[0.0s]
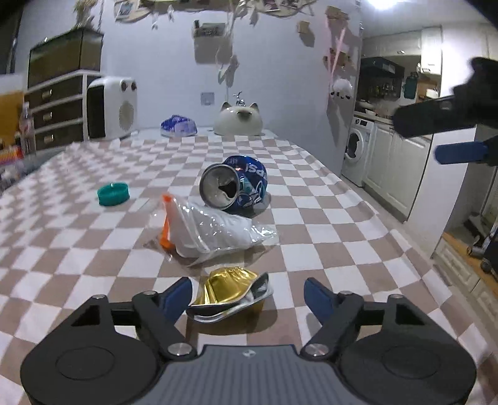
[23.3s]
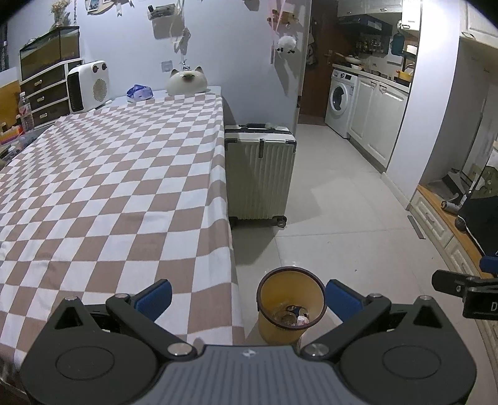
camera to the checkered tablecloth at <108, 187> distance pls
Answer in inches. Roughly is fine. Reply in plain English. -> Approximately 13 in.
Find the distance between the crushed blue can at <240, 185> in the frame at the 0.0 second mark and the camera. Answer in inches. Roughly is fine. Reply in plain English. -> Somewhere near 11 in.
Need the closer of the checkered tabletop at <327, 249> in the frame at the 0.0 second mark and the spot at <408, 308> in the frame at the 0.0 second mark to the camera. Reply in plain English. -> Going with the spot at <408, 308> in the frame at the 0.0 second mark.
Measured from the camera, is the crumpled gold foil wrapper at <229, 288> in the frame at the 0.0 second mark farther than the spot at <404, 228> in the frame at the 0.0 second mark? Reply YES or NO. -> NO
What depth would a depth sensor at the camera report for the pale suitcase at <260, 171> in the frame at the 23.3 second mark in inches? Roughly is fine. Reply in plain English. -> 44 in.
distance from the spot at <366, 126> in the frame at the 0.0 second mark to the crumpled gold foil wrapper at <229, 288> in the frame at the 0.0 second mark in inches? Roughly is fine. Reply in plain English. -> I get 112 in.
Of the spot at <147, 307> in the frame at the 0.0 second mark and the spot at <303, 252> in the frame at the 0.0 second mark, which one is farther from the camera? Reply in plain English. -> The spot at <303, 252> in the frame at the 0.0 second mark is farther.
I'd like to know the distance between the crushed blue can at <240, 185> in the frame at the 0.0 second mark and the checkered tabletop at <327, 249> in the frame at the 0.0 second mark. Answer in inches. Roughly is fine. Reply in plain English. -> It comes to 5 in.
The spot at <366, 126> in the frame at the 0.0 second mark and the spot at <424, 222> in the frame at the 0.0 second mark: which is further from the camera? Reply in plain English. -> The spot at <366, 126> in the frame at the 0.0 second mark sits farther back.
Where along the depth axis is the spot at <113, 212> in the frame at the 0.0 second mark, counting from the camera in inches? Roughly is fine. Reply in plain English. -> Roughly 11 in.
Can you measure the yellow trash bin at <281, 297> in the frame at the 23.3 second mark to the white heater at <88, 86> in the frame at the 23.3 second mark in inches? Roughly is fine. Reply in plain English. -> I'd say 49 in.
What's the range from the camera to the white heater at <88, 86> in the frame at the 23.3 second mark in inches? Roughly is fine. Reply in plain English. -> The white heater at <88, 86> in the frame at the 23.3 second mark sits about 26 in away.
